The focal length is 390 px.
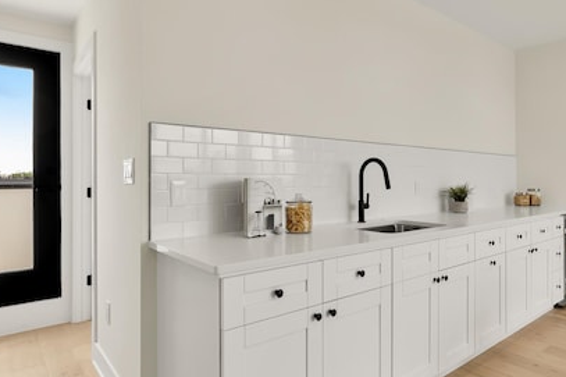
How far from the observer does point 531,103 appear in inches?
162

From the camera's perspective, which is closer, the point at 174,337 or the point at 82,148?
the point at 174,337

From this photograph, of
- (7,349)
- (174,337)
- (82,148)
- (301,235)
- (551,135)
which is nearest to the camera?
(174,337)

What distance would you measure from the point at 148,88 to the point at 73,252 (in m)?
2.08

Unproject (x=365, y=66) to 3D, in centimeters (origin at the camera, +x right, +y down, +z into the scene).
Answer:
(57, -85, 271)

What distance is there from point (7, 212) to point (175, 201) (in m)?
1.99

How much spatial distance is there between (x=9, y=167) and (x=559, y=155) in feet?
16.4

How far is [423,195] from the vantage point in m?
3.18

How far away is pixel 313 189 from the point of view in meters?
2.41

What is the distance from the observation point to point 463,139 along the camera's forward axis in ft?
11.8

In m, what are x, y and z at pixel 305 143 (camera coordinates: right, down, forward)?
(0.14, -0.27, 2.36)

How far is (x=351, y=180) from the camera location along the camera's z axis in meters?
2.62

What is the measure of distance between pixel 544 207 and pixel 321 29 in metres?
2.79

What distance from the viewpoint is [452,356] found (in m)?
2.24

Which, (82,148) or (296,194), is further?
(82,148)

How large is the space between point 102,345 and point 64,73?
2167 mm

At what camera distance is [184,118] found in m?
1.88

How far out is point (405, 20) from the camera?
3.00 meters

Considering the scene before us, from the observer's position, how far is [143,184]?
1.79 m

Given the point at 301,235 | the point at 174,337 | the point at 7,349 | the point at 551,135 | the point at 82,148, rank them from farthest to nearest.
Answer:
the point at 551,135, the point at 82,148, the point at 7,349, the point at 301,235, the point at 174,337

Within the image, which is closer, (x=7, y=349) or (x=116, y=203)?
(x=116, y=203)

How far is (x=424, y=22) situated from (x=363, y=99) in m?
1.06

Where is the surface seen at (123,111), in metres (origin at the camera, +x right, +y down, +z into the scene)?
(-0.81, -0.39, 2.01)
